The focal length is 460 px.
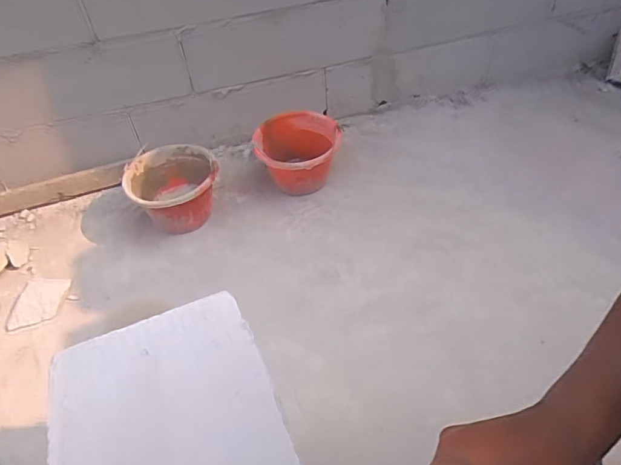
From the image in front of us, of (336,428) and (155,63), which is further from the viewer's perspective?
(155,63)

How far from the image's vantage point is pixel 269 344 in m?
1.04

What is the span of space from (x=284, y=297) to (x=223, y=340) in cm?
65.8

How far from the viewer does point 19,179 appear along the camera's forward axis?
4.522ft

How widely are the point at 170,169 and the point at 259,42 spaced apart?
427 millimetres

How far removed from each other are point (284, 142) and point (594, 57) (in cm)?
108.7

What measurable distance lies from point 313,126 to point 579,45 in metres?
0.94

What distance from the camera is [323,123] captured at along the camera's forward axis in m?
1.37

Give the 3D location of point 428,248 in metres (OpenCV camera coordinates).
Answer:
(0.304, 0.040, 1.186)

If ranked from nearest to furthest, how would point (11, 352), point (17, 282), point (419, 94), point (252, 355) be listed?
point (252, 355)
point (11, 352)
point (17, 282)
point (419, 94)

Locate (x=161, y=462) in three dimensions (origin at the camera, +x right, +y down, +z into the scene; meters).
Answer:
(-0.127, 0.196, 0.412)

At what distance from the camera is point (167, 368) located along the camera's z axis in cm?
46.9

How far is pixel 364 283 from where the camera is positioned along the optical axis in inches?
44.43

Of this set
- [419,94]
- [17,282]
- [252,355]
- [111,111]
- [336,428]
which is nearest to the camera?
[252,355]

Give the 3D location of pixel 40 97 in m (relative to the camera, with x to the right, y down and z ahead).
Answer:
(-0.714, -0.358, 1.205)

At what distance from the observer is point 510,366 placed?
1.00 m

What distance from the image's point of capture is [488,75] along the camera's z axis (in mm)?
1523

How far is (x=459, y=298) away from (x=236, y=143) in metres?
0.86

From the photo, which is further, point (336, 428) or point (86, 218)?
point (86, 218)

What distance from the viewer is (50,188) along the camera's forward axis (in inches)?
52.24

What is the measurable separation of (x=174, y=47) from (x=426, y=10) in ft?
2.36

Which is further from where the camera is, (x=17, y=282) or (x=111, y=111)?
(x=111, y=111)

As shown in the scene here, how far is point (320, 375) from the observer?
38.61 inches
